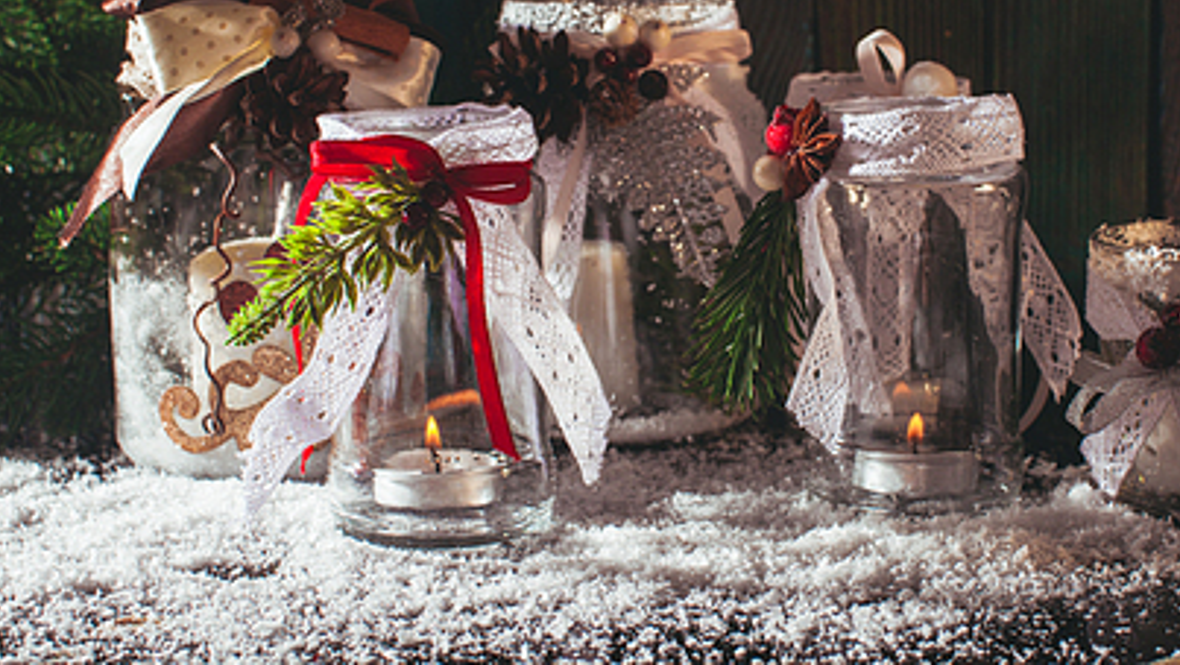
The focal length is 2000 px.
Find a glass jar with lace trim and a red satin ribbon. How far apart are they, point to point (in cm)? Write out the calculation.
Glass jar with lace trim: pixel (642, 186), depth ≈ 66.2 cm
Red satin ribbon: pixel (461, 194), depth ≈ 56.6 cm
Gap across the image ≈ 4.9 cm
Depth gap = 66.2 - 56.6 = 9.6 cm
Straight-line distance = √(gap across the image² + depth gap²) = √(4.9² + 9.6²) = 10.8 cm
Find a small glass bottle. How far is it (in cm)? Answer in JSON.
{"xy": [437, 388], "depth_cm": 59.5}
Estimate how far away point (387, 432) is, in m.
0.592
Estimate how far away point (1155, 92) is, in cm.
75.8
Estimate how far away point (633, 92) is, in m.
0.649
